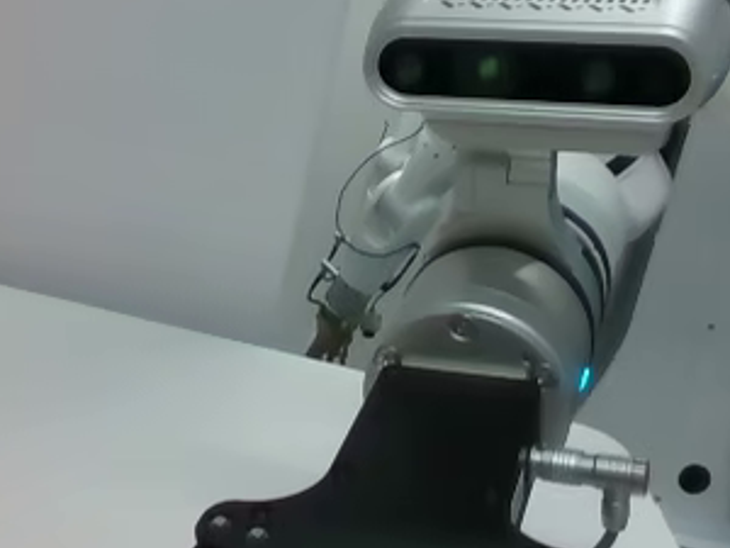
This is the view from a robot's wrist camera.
Need depth of the spot at pixel [295, 432] from the camera.
a) 1.467 m b) 0.699 m c) 3.081 m
b) 0.699 m

how much further is the spot at pixel [35, 456] than the spot at pixel [356, 478] from the cam
a) 0.241 m b) 0.055 m c) 0.026 m d) 0.115 m
a) 0.241 m

What's the depth to the spot at pixel [8, 288]?
a) 0.805 m b) 0.443 m
a) 0.805 m

What's the depth to the spot at pixel [412, 135]?
a) 2.085 m b) 8.488 m c) 17.126 m d) 4.207 m
a) 2.085 m

Determine whether the spot at pixel [103, 191] is positioned at a distance of less than 1 m from the camera.
a) No b) Yes
b) Yes

